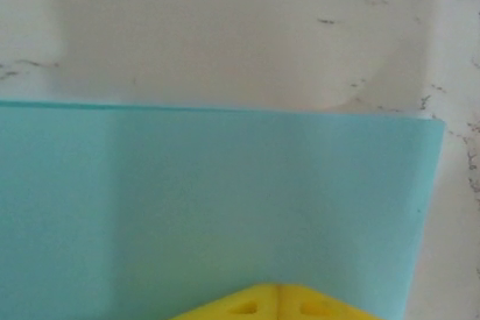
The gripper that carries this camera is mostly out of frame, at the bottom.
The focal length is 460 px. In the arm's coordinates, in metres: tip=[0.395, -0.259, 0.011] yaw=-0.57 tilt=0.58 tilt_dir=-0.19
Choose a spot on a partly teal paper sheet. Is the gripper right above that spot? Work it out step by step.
Partly teal paper sheet: pixel (66, 227)
Spot straight below the gripper: (278, 309)
Offset right in the picture ≈ -0.038 m
Offset up in the picture ≈ 0.028 m
Picture right, in the arm's axes = (cos(yaw), sin(yaw)) = (cos(-0.57), sin(-0.57)) = (0.842, -0.540)
Picture up, in the arm's axes = (-sin(yaw), cos(yaw)) = (0.540, 0.842)
Move = offset right × picture right + offset up × picture up = -0.038 × (0.842, -0.540) + 0.028 × (0.540, 0.842) = (-0.017, 0.044) m
Goal = tip + move = (0.395, -0.259) + (-0.017, 0.044) = (0.378, -0.215) m
Distance to move = √((-0.017)² + 0.044²) = 0.047 m
Lined up (within 0.02 m)? 0.047 ≥ 0.02, so no
